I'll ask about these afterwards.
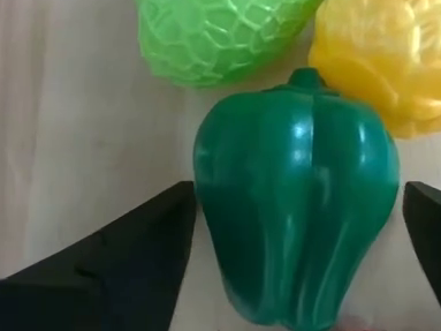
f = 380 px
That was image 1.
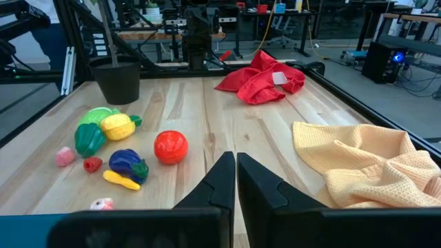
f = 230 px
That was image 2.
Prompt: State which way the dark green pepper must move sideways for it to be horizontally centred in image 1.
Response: Left

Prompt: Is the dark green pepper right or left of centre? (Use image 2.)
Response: Left

